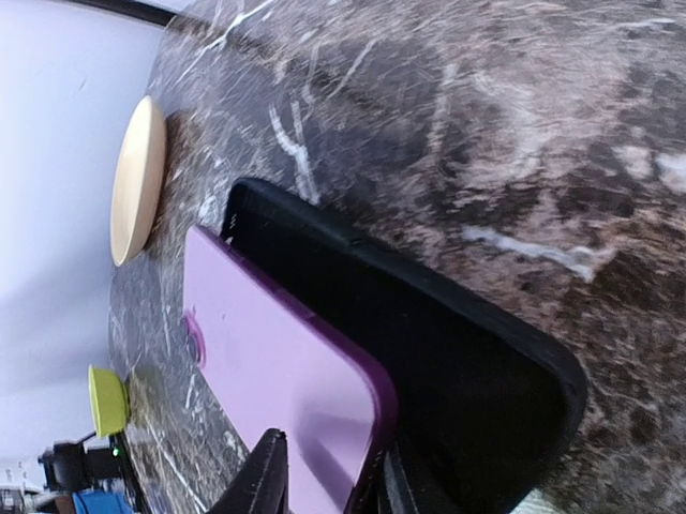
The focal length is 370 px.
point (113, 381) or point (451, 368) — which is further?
point (113, 381)

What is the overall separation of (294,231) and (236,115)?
129mm

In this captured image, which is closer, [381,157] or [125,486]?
[381,157]

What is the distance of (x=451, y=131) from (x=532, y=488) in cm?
11.3

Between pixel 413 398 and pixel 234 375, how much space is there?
6.7 cm

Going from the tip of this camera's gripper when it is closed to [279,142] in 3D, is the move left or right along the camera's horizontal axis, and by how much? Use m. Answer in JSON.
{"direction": "left", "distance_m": 0.029}

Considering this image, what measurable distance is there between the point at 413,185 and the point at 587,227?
0.198ft

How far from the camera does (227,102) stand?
0.796ft

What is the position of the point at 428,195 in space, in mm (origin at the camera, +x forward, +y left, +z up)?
(118, -31, 21)

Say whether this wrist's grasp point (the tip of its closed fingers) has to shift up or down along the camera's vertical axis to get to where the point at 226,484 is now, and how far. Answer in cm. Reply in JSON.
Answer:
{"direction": "down", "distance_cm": 10.5}

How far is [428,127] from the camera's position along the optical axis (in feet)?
0.391

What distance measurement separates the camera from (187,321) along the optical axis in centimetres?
17.7

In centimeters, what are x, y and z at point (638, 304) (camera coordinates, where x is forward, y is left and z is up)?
(6.8, -7.5, -1.1)

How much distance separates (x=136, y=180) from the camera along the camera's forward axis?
42.9cm

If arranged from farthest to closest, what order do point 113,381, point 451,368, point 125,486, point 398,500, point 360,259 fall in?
point 125,486 → point 113,381 → point 360,259 → point 451,368 → point 398,500

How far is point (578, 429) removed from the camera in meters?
0.075

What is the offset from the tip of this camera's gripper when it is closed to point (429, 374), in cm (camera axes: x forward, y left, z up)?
(1.1, -2.8, 1.7)

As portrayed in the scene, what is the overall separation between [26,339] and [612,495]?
0.825 m

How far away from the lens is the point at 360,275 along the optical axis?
0.403ft

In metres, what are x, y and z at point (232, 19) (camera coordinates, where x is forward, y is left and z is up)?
(0.263, 0.087, 0.205)

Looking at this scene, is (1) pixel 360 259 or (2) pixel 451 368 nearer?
(2) pixel 451 368

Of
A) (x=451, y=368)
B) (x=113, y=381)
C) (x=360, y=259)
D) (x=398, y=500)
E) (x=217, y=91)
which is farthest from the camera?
(x=113, y=381)

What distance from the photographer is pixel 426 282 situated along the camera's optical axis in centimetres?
10.9

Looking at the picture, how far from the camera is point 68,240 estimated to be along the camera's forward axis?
54.7cm

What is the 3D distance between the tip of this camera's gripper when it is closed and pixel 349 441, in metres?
0.018

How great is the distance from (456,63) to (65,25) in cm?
67.3

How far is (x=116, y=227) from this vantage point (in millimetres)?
433
